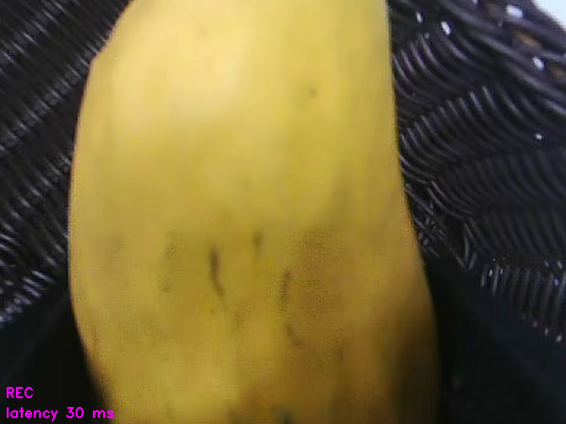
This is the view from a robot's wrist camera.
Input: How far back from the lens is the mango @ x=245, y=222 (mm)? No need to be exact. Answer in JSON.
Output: {"estimate_mm": 74}
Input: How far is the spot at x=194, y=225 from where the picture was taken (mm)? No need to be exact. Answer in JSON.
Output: {"estimate_mm": 74}
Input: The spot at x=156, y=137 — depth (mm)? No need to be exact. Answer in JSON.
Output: {"estimate_mm": 73}
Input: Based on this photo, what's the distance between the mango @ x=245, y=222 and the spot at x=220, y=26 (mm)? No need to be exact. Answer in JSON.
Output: {"estimate_mm": 25}
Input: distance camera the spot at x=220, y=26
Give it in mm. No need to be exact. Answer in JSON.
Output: {"estimate_mm": 73}
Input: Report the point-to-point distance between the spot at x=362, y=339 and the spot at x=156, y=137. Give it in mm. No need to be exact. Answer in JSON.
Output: {"estimate_mm": 40}
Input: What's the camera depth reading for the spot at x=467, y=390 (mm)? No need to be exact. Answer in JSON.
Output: {"estimate_mm": 99}
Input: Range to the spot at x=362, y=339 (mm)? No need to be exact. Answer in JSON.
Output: {"estimate_mm": 83}
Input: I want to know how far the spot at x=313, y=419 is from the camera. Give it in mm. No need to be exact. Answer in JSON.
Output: {"estimate_mm": 82}
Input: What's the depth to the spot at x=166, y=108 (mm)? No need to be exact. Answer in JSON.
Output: {"estimate_mm": 72}
